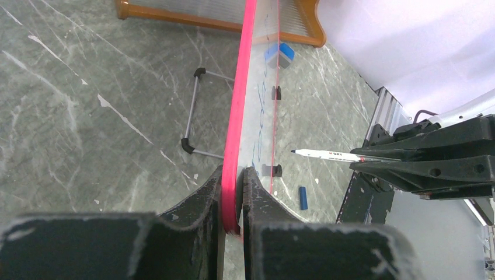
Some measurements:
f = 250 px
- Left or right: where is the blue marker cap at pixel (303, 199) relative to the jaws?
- right
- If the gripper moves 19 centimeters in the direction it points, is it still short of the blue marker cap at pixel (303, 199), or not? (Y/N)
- N
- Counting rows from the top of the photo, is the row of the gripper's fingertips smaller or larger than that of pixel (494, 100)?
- larger
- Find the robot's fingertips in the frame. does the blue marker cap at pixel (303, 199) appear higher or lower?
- lower
